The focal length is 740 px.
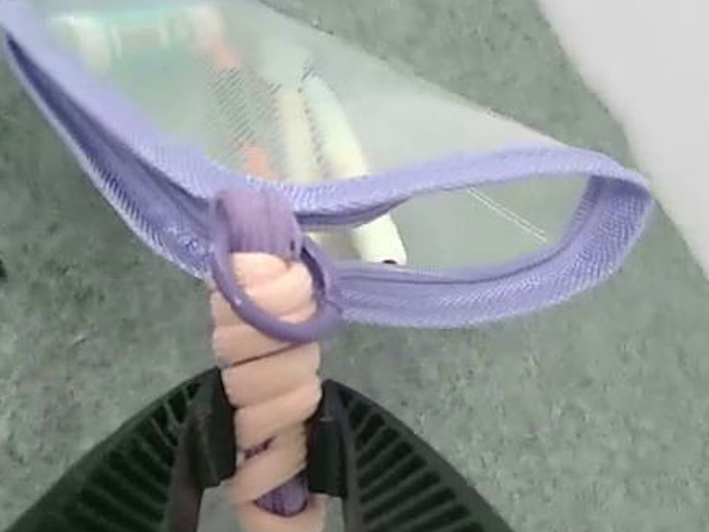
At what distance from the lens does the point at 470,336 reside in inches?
15.34

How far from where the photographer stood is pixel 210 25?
0.28 m

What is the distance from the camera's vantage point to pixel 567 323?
0.44m

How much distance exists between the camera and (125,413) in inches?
11.04

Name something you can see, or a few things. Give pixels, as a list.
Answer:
- peach braided cord (269, 318)

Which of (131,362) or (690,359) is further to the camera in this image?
(690,359)

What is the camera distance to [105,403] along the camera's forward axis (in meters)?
0.28

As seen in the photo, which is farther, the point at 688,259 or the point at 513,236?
the point at 688,259

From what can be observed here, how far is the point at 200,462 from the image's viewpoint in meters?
0.11

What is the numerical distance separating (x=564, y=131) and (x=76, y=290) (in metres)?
0.31

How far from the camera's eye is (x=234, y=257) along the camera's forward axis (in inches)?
4.12

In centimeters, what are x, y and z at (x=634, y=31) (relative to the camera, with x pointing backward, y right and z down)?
(-45.4, 16.8, -14.0)

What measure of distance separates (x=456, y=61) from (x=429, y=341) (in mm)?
162

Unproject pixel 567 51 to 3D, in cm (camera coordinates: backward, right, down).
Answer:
(-48.1, 13.6, -13.7)

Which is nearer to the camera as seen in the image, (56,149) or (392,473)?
(392,473)

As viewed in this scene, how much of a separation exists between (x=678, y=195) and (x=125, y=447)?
18.91 inches

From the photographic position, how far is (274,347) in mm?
111

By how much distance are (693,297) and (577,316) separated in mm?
125
